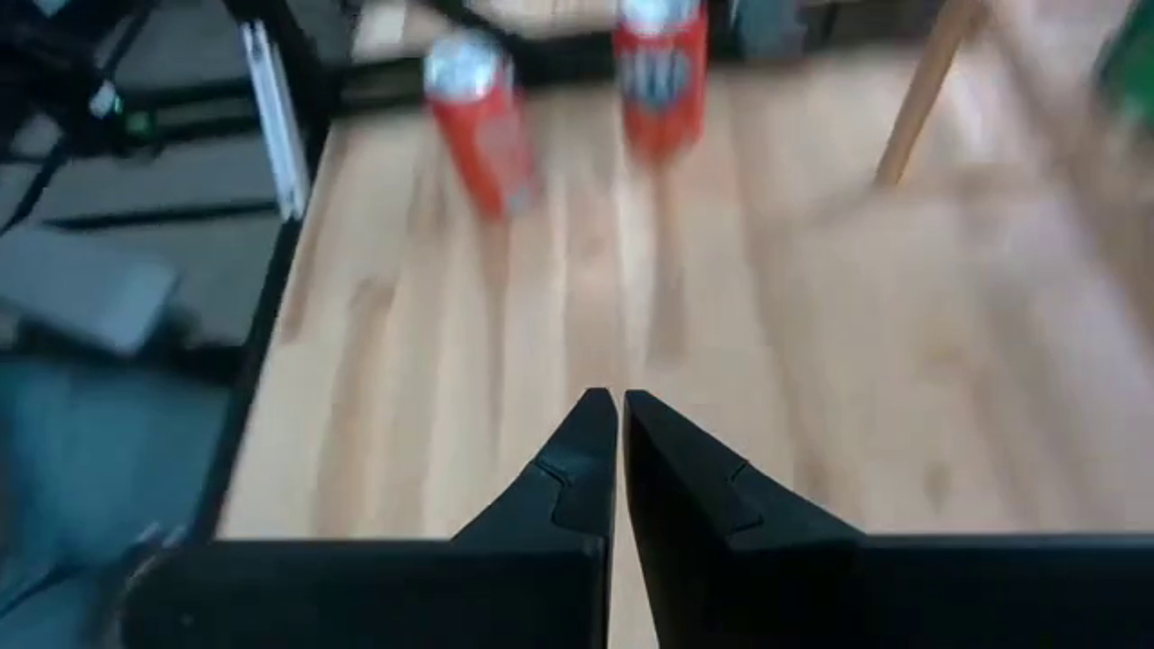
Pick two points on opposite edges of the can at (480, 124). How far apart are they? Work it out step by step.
Physical span ≈ 5.7 cm
Edge pixels: (442, 135), (524, 113)
Apparent span = √((524 − 442)² + (135 − 113)²) = 85 px
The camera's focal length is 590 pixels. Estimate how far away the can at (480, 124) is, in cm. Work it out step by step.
Distance from the camera = focal length × physical span / apparent span = 590 × 5.7 / 85 = 39.6 cm
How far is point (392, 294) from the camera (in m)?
0.451
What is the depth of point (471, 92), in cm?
37.0
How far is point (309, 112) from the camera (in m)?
0.532
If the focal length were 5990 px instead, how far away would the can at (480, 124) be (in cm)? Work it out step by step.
Distance from the camera = focal length × physical span / apparent span = 5990 × 5.7 / 85 = 401.7 cm
